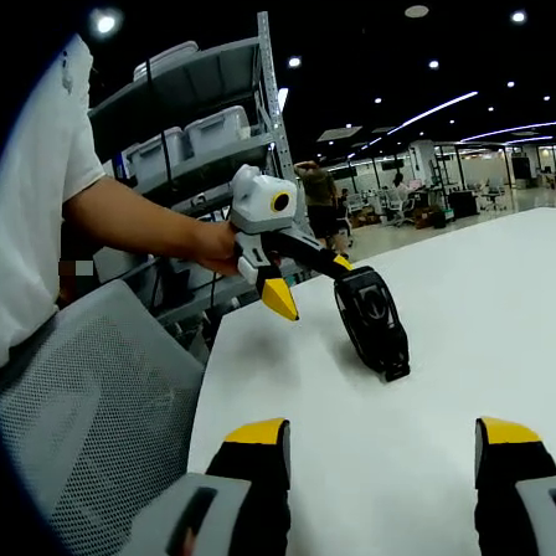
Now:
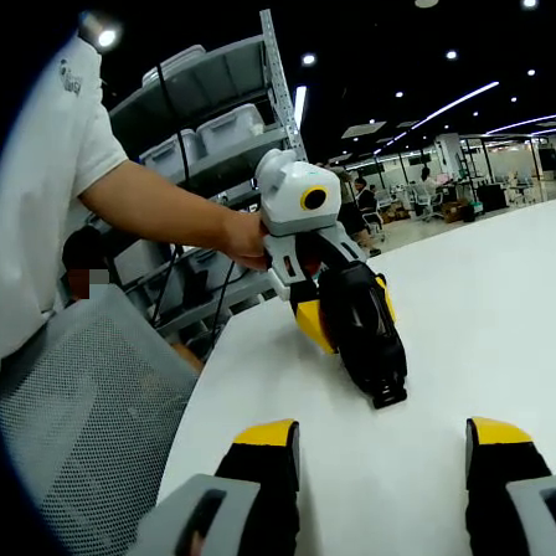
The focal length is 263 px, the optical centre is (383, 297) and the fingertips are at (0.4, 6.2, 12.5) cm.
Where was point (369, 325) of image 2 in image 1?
[383, 317]
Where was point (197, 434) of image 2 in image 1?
[210, 427]
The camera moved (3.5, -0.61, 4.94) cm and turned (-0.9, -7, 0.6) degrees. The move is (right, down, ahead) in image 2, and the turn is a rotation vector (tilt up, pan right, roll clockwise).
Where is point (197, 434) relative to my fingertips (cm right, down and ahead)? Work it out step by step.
In image 1: (210, 427)
Lens distortion: too large to triangulate
Depth: about 17.4 cm
Right of the camera: about -17.3 cm
Down from the camera: about 12.8 cm
Offset = (right, down, depth) - fingertips = (-17.3, 12.8, 17.4) - (0.4, 6.2, 12.5) = (-17.7, 6.6, 4.9) cm
Is that point where the fingertips would close? no
